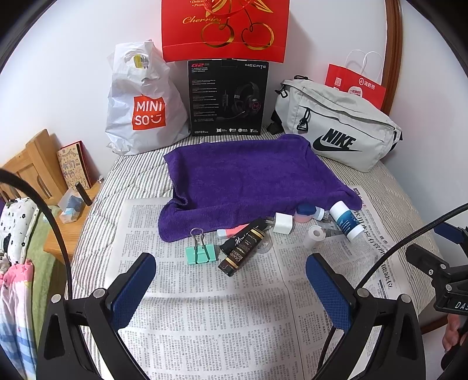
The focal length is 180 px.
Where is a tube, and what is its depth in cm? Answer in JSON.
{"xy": [242, 248], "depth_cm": 24.6}
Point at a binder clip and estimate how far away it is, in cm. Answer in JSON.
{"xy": [202, 253], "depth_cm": 24.8}
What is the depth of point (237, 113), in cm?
46.6
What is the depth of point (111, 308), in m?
0.06
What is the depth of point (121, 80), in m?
0.27
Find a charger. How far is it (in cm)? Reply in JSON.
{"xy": [283, 223], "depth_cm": 27.5}
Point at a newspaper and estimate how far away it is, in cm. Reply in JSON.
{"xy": [205, 307], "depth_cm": 19.9}
